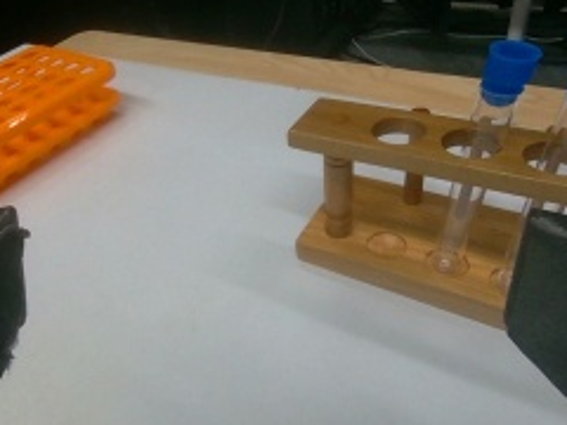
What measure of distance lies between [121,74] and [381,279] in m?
0.371

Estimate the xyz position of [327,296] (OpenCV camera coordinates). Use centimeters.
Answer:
(2.2, 4.3, 27.3)

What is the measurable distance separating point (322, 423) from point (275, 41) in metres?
1.552

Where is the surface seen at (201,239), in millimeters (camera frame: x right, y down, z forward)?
(-51, 17, 314)

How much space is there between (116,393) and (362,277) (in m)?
0.136

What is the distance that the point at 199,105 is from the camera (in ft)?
1.453

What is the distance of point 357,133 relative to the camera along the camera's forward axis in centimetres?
23.1

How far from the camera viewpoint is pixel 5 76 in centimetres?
42.2

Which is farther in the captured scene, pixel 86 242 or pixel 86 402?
pixel 86 242

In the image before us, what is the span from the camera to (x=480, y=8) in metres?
2.099

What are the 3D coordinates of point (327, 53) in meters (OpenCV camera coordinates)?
(0.148, -0.558, 1.818)

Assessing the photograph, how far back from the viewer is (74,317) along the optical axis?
0.895 ft

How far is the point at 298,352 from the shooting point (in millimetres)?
248

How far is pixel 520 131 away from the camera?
0.726 feet

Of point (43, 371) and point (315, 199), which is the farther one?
point (315, 199)

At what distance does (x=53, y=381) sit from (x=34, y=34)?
4.332 ft

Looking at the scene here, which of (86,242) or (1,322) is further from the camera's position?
(86,242)

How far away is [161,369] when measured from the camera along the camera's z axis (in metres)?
0.245

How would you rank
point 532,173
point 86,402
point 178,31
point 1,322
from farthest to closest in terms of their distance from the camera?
point 178,31
point 86,402
point 532,173
point 1,322

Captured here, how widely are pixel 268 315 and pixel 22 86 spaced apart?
0.295 m

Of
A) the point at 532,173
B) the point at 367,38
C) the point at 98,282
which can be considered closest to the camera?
the point at 532,173

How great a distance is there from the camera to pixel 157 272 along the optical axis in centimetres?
29.4

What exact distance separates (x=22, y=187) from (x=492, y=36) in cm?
189.6
